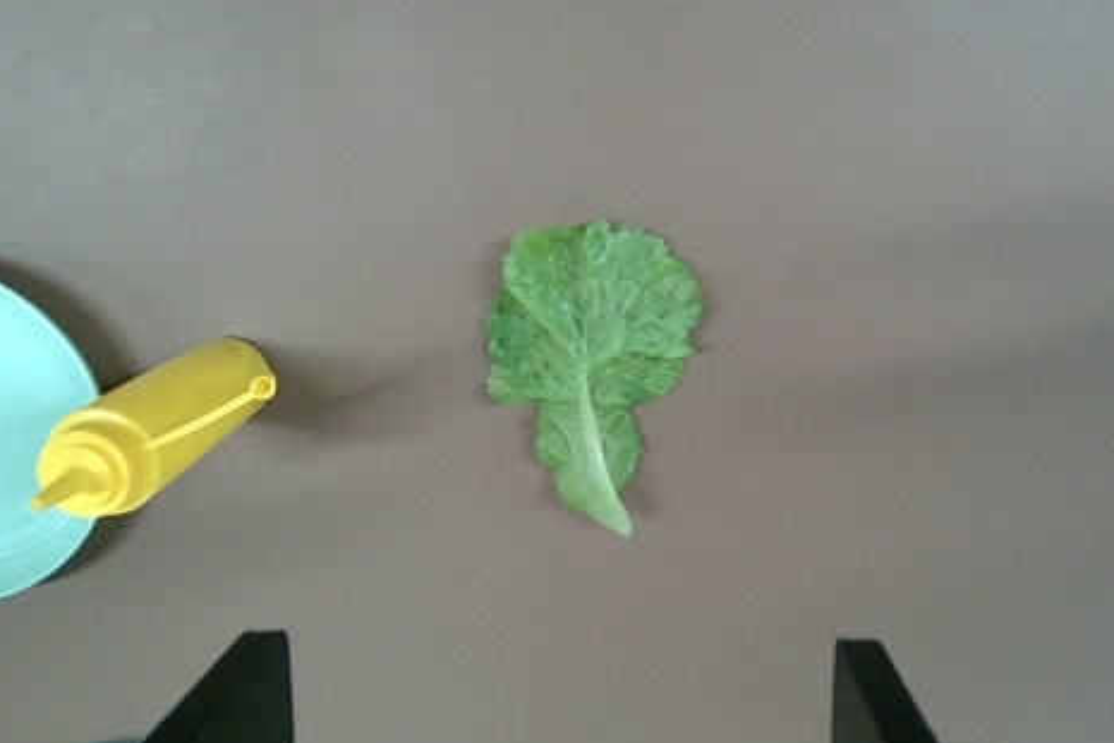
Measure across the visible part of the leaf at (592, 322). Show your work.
Physical span ~ 13.8 cm
Opposite edges: (544, 461), (625, 228)
Apparent span = sqrt((625 - 544)**2 + (461 - 228)**2) = 247 px
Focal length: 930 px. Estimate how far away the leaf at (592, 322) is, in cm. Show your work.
Distance = focal length * physical span / apparent span = 930 * 13.8 / 247 = 52.0 cm
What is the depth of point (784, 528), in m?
0.547
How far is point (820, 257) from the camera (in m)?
0.513
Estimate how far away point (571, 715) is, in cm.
57.0
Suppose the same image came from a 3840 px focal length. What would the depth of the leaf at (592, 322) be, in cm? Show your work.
Distance = focal length * physical span / apparent span = 3840 * 13.8 / 247 = 214.5 cm
